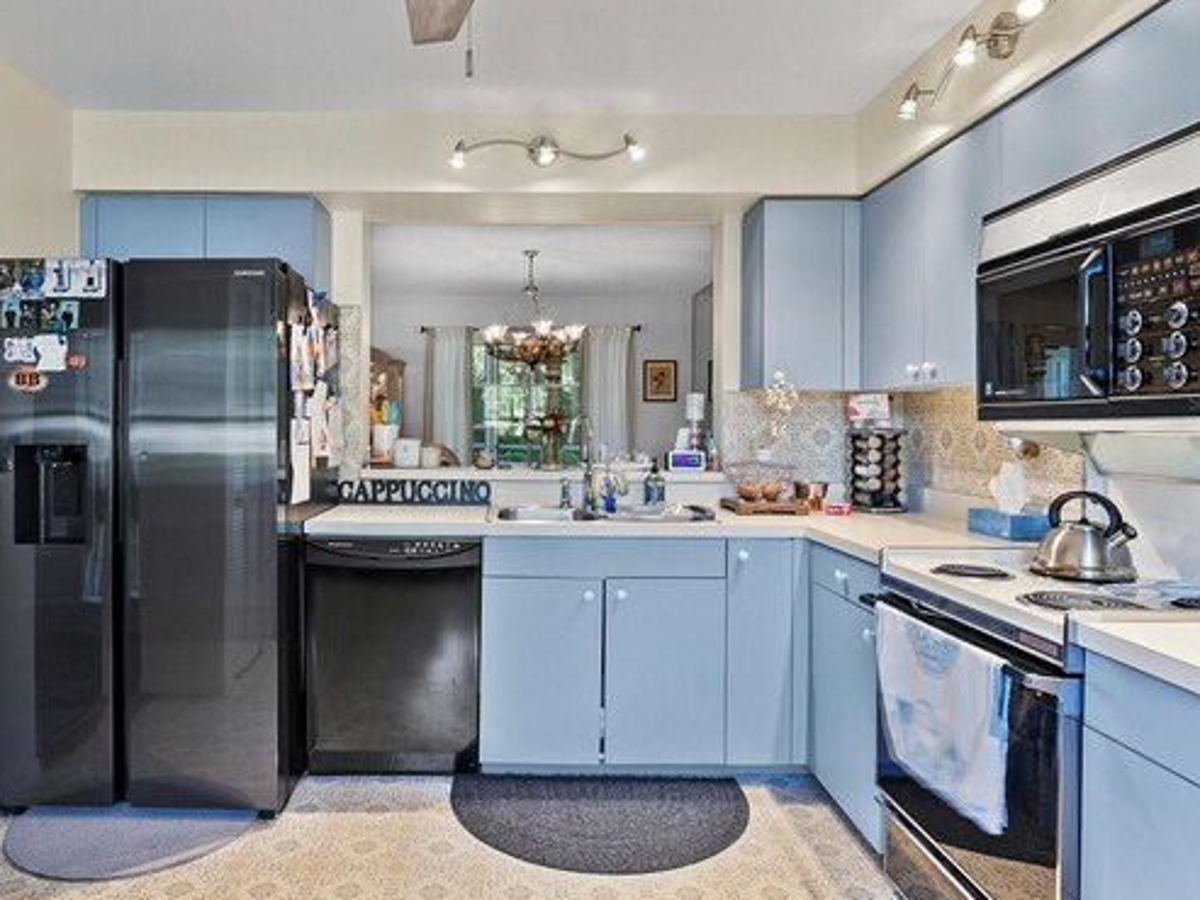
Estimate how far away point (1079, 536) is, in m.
2.03
